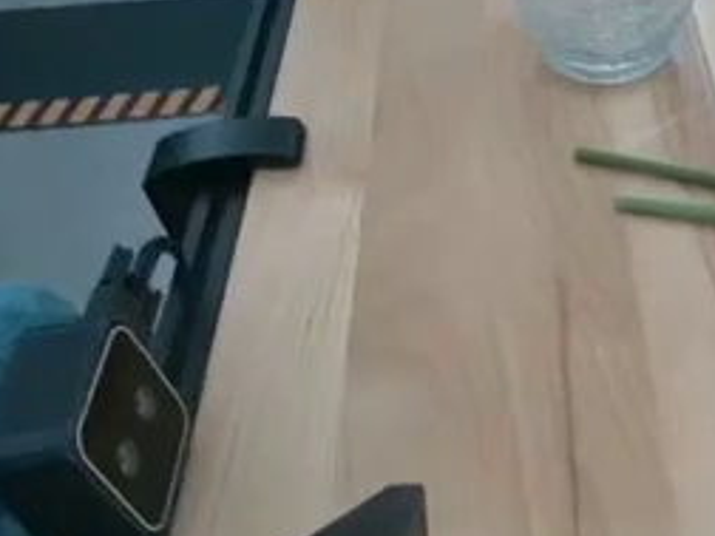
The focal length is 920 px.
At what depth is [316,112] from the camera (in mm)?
397

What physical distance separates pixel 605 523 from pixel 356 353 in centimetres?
9.9

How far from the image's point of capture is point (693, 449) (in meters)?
0.24

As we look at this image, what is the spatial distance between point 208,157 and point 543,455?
186 millimetres

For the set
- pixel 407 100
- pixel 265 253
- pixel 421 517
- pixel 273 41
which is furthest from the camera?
pixel 273 41

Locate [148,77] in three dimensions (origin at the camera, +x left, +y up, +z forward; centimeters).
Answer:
(42.4, 39.7, 213.3)

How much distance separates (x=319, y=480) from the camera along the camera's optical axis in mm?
263

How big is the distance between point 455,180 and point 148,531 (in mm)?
169

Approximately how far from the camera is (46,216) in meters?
1.83

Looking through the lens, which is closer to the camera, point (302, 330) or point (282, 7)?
point (302, 330)

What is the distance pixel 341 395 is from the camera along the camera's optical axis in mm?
284

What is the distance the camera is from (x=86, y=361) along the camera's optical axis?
241mm

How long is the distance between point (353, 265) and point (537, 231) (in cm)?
6.5

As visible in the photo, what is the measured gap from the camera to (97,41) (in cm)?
228.7

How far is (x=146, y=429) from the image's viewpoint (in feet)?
0.84

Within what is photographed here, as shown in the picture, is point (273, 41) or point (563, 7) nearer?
point (563, 7)

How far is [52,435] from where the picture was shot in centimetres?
22.7

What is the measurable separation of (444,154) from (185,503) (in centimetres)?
16.5

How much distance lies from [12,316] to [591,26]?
0.37 meters

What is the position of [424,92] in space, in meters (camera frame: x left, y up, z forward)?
(-0.030, 0.072, 0.393)

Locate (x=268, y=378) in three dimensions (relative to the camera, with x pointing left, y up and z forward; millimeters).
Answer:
(26, -35, 296)

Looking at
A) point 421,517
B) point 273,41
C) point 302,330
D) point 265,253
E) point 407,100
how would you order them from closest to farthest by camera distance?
1. point 421,517
2. point 302,330
3. point 265,253
4. point 407,100
5. point 273,41
